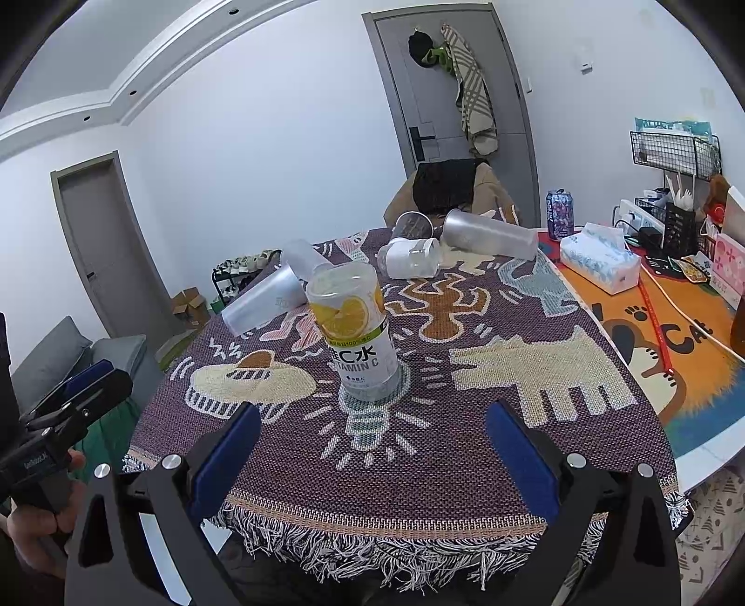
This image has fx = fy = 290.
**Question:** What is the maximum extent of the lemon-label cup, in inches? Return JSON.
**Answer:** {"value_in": 5.5}

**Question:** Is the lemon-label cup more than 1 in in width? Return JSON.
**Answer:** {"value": true}

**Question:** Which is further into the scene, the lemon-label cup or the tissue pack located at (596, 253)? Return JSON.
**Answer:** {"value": "tissue pack"}

